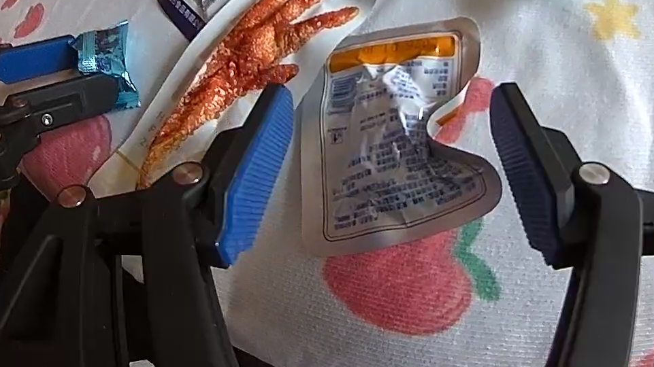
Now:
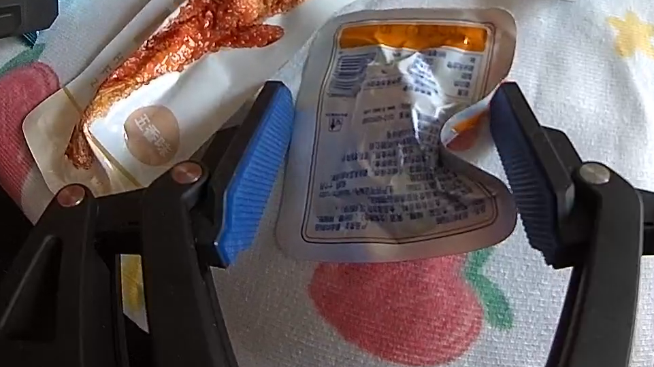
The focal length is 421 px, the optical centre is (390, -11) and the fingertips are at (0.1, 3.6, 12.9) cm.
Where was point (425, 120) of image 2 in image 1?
[412, 119]
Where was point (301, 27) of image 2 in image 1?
[311, 61]
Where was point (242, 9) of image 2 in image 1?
[259, 55]
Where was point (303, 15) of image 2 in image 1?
[312, 50]
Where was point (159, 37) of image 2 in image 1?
[193, 92]
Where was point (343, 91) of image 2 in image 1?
[339, 108]
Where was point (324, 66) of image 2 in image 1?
[320, 90]
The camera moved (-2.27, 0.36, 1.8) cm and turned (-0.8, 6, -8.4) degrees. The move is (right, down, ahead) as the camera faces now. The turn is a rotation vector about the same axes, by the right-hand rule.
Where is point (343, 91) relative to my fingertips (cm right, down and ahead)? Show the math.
Same point in image 1: (339, 108)
Lens distortion: small
With the camera's turn undone = (339, 108) rotated by (0.8, -6, 8.4) degrees = (277, 92)
Parallax in x = 277 - 343 = -66 px
Pixels from centre = 277 - 390 = -113 px
Depth = (focal length * move right - pixels from centre * move ahead) / parallax = (421 * (-2.27) - (-113) * 1.8) / (-66) = (-955.67 - (-203.4)) / (-66) = -752.27 / (-66) = 11.4 cm
Right of the camera = (x - centre x) * depth / focal length = (343 - 390) * 11.4 / 421 = -1.3 cm
Down from the camera = (y - centre y) * depth / focal length = (91 - (-11)) * 11.4 / 421 = 2.8 cm
From the fingertips = (right, down, depth) - fingertips = (-1.3, 2.8, 11.4) - (0.1, 3.6, 12.9) = (-1.4, -0.8, -1.5) cm
Is that point where the fingertips would close? maybe
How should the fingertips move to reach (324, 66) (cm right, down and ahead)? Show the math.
Same point in image 1: (320, 90)
Lens distortion: small
With the camera's turn undone = (320, 90) rotated by (0.8, -6, 8.4) degrees = (260, 71)
Parallax in x = 260 - 324 = -64 px
Pixels from centre = 260 - 390 = -130 px
Depth = (focal length * move right - pixels from centre * move ahead) / parallax = (421 * (-2.27) - (-130) * 1.8) / (-64) = (-955.67 - (-234)) / (-64) = -721.67 / (-64) = 11.3 cm
Right of the camera = (x - centre x) * depth / focal length = (324 - 390) * 11.3 / 421 = -1.8 cm
Down from the camera = (y - centre y) * depth / focal length = (66 - (-11)) * 11.3 / 421 = 2.1 cm
From the fingertips = (right, down, depth) - fingertips = (-1.8, 2.1, 11.3) - (0.1, 3.6, 12.9) = (-1.9, -1.5, -1.6) cm
Is that point where the fingertips would close? no
